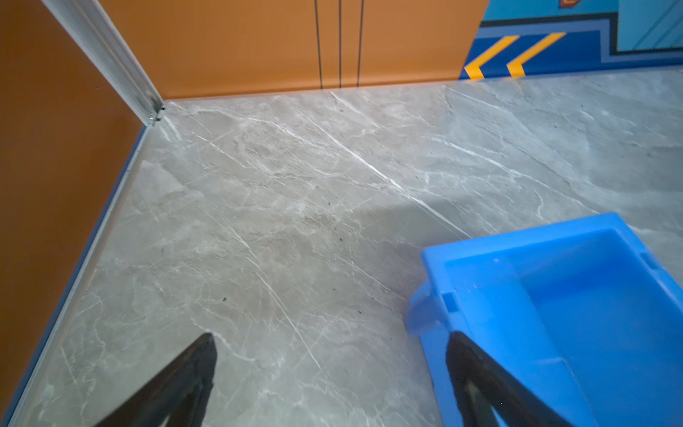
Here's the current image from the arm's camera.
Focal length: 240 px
Where along the depth axis is the spot at pixel (151,19), counting from the camera? A rough figure will do. -> Estimated at 37 cm.
closest to cam between the spot at pixel (199,314) and the spot at pixel (444,299)? -> Looks like the spot at pixel (444,299).
Check which of the spot at pixel (436,380) and the spot at pixel (230,262) is farther from the camera. -> The spot at pixel (230,262) is further.
Depth reading at the spot at pixel (596,283)? A rough figure will do. -> Looks like 19 cm.
